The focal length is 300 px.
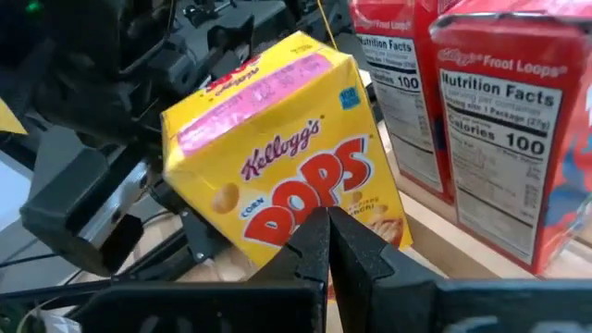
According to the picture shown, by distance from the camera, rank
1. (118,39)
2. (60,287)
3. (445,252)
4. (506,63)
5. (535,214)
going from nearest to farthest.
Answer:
(506,63) < (535,214) < (118,39) < (445,252) < (60,287)

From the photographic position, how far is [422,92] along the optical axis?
0.131 metres

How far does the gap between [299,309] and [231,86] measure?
90mm

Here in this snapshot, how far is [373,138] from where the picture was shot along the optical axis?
0.110 m

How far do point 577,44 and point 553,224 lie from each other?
76 mm

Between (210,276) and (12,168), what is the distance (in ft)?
9.874

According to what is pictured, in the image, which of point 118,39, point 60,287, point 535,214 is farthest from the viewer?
point 60,287

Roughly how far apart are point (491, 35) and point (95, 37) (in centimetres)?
15.8

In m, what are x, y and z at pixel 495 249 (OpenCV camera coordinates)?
(0.099, 0.042, 0.151)

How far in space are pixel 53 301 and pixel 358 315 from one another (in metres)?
0.432

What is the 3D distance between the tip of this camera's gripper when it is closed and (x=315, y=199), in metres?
0.009

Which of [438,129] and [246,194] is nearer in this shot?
[246,194]

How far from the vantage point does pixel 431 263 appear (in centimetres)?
16.2

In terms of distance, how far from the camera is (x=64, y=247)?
122mm

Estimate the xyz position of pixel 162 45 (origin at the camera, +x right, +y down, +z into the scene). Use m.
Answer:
(-0.074, -0.065, 0.159)

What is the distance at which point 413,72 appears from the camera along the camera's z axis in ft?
0.416

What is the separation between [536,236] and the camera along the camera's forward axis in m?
0.117

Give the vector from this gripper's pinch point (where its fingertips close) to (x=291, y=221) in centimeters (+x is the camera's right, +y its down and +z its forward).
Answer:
(-1.4, 0.2, 0.3)

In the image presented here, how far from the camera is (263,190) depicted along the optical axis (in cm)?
10.2

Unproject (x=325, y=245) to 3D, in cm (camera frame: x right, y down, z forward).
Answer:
(0.6, 1.9, 7.4)

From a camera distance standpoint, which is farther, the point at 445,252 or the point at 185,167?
the point at 445,252

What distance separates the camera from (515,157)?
0.098 metres

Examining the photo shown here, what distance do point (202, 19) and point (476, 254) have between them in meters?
0.996

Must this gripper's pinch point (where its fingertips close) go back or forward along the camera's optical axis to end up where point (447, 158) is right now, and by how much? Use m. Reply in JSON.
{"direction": "forward", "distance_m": 0.040}

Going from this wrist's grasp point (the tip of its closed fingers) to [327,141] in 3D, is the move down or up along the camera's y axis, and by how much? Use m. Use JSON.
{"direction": "up", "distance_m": 0.027}

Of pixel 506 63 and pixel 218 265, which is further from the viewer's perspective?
pixel 218 265

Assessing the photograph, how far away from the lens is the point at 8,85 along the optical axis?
14.8cm
